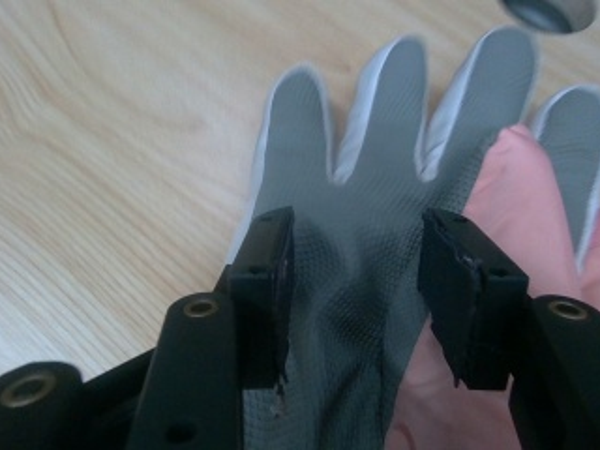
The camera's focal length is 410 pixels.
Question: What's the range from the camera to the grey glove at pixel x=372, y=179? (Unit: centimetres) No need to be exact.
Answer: 12 centimetres.

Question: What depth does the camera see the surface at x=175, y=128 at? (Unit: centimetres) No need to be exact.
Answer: 16 centimetres.

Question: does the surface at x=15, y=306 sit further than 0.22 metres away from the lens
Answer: No.

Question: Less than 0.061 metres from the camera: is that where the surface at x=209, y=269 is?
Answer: No.

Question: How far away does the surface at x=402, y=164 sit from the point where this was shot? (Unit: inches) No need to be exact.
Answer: 5 inches.

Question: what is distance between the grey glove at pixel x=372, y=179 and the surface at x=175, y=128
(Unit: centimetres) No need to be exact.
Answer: 8 centimetres.

